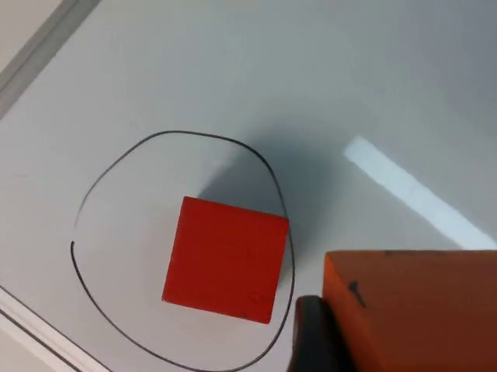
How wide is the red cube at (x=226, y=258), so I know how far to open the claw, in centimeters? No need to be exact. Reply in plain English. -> 5 cm or so.
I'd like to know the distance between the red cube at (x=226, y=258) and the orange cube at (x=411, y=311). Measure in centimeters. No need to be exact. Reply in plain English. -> Looks like 13 cm.
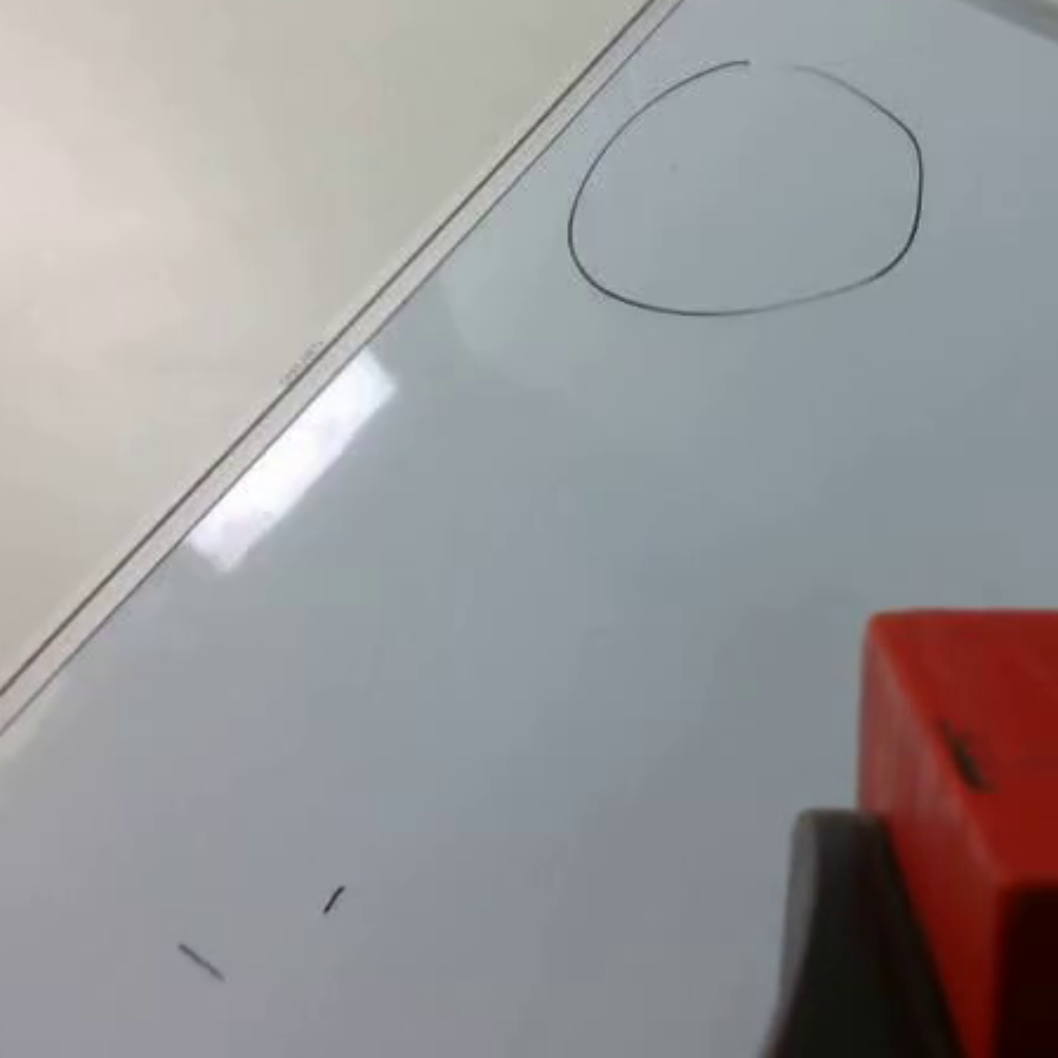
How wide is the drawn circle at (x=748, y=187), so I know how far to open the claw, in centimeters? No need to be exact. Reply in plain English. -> 13 cm or so.
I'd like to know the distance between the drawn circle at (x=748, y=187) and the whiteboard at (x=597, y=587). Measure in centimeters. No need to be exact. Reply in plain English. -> Looks like 17 cm.
